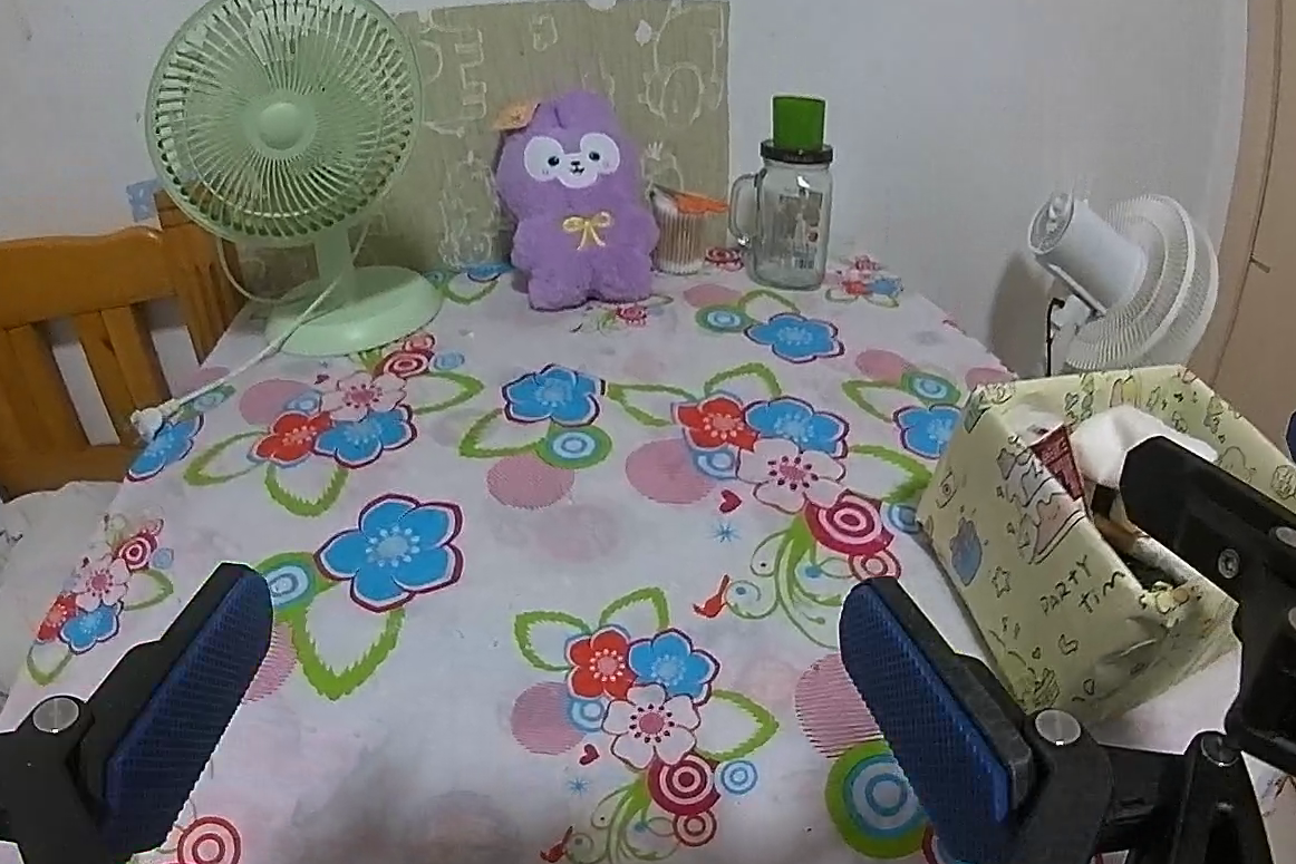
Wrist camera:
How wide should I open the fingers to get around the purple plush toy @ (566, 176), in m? 0.126 m
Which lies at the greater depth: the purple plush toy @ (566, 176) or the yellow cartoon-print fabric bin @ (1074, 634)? The purple plush toy
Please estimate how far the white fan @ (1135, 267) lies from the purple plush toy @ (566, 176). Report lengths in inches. 28.6 in
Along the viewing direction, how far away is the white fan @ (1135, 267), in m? 0.627 m
